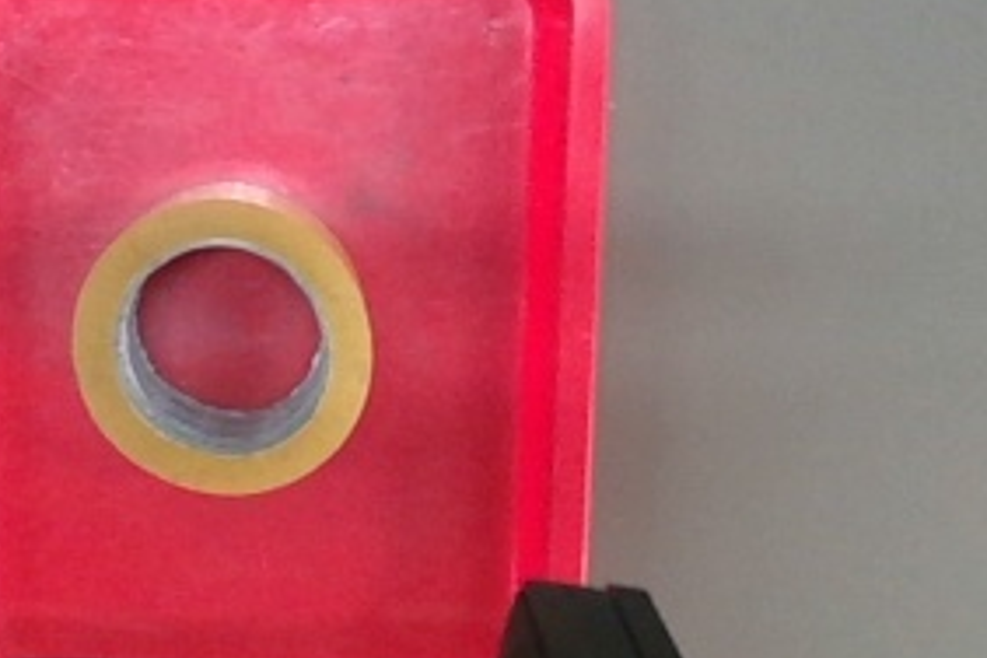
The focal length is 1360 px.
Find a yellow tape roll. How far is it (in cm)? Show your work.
Location: (222, 449)
Opposite edges: (222, 187), (222, 495)
Apparent size = 495 - 187 = 308 px
True size: about 11.5 cm
Distance from the camera = focal length * true size / apparent size = 1360 * 11.5 / 308 = 50.8 cm
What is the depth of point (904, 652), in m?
0.56
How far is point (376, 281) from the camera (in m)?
0.54
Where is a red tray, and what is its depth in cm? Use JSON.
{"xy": [369, 96], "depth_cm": 53.2}
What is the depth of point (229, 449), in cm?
50.8
